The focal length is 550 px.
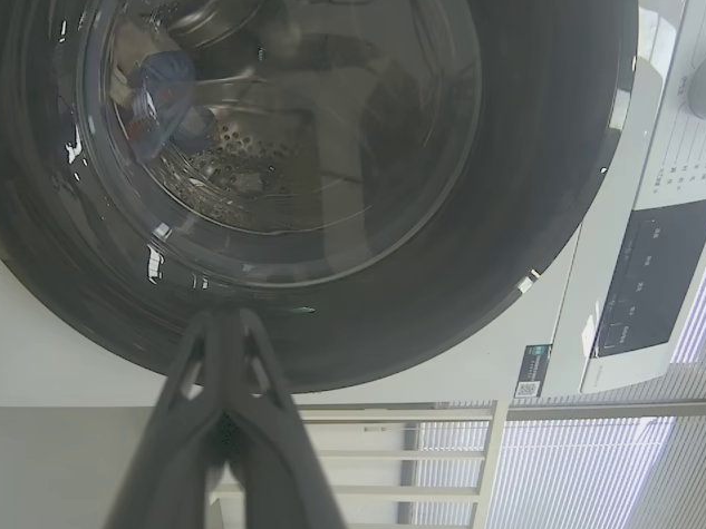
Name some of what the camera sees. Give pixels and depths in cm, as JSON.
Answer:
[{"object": "door", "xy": [529, 173], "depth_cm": 39.9}]

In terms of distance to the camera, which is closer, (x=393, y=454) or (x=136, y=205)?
(x=136, y=205)

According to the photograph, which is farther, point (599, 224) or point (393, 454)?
point (393, 454)

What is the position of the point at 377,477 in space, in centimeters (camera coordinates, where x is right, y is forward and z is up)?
(7.0, 178.0, -66.5)

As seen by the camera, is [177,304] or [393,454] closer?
[177,304]

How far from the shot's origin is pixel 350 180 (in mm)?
444

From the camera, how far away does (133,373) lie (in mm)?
503

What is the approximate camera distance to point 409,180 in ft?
1.41

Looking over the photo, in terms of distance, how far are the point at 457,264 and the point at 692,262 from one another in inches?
8.50

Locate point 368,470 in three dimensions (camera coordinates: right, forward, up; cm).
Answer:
(4.2, 176.4, -64.0)

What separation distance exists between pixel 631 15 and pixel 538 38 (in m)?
0.06

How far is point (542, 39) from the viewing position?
35.4cm

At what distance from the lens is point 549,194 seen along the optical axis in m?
0.40

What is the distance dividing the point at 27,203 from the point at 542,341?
45.0 centimetres

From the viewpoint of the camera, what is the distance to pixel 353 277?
450 mm

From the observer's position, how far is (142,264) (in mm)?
427

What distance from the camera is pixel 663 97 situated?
419 mm

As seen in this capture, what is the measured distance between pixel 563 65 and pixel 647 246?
199 millimetres
